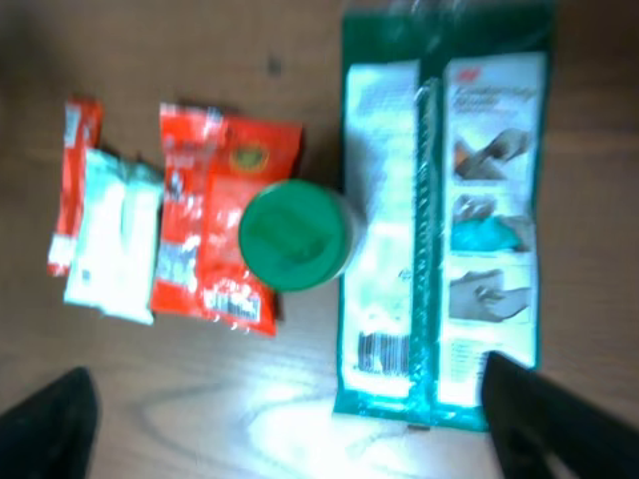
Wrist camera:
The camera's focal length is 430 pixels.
Prompt: Distance of the surface at (555, 152) from the lens?
(A) 65 centimetres
(B) 31 centimetres
Response: (B) 31 centimetres

Prompt: At what distance from the camera does the surface at (366, 326) appear?
(A) 15 centimetres
(B) 32 centimetres
Response: (B) 32 centimetres

Prompt: What depth does the camera see the surface at (469, 429) at?
(A) 31 centimetres
(B) 57 centimetres
Response: (A) 31 centimetres

Prompt: Would you say the surface at (157, 435) or the surface at (427, 378) is farther from the camera?
(A) the surface at (427, 378)
(B) the surface at (157, 435)
Response: (B) the surface at (157, 435)

Prompt: How far away does the surface at (573, 331) sit from the point where this was shot?
(A) 31 centimetres
(B) 49 centimetres
Response: (A) 31 centimetres

Prompt: Estimate the distance that separates the surface at (157, 435) and the surface at (573, 331).
(A) 34 centimetres
(B) 53 centimetres
(C) 83 centimetres
(D) 21 centimetres
Response: (A) 34 centimetres

Prompt: What's the distance from my viewpoint to the surface at (542, 75)?
(A) 16 centimetres
(B) 30 centimetres
Response: (B) 30 centimetres

